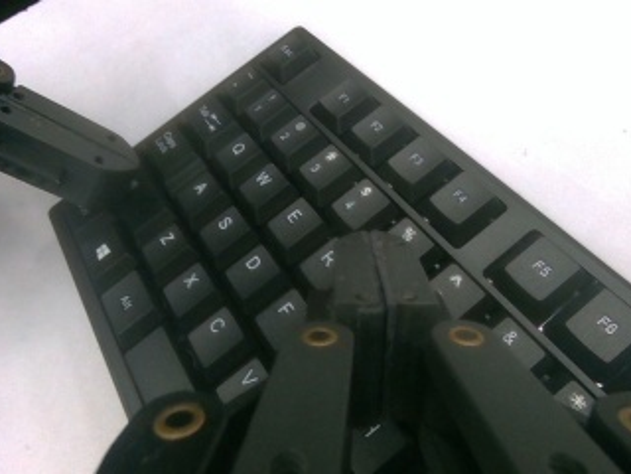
distance from camera to the keyboard located at x=505, y=257? Answer in a sentence.
It's 0.112 m away.
distance from camera to the point at x=263, y=332? Answer in a sentence.
It's 0.120 m away.
distance from camera to the point at x=318, y=287? Answer in a sentence.
It's 0.119 m away.
distance from camera to the point at x=551, y=52? Answer in a sentence.
It's 0.165 m away.
distance from camera to the point at x=117, y=107? Answer in a sentence.
It's 0.213 m away.
